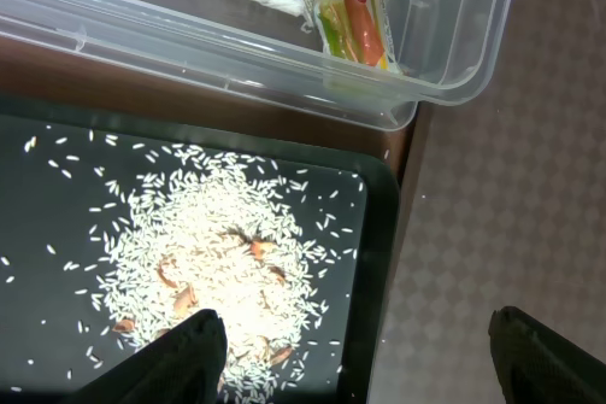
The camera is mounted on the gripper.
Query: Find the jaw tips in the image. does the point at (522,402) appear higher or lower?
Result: Lower
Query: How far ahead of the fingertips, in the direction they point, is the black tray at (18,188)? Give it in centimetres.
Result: 12.7 cm
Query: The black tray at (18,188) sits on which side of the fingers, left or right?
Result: Left
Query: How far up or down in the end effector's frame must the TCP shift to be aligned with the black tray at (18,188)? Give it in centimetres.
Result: 2.4 cm down
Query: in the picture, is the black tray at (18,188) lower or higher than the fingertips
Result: Higher
